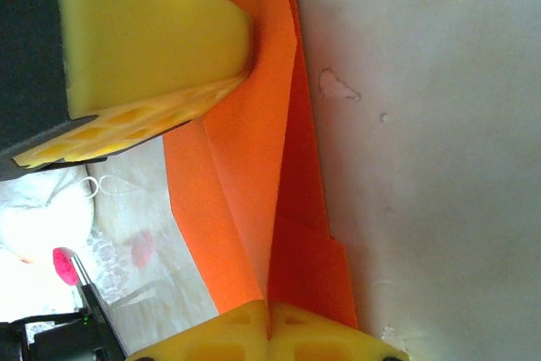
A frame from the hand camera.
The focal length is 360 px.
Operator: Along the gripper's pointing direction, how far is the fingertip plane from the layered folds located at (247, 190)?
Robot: 13 millimetres
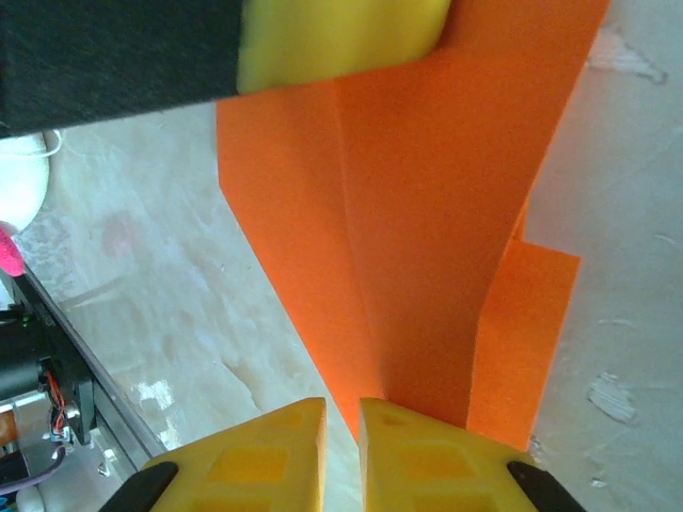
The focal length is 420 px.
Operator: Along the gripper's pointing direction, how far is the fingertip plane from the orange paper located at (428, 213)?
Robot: 11 millimetres
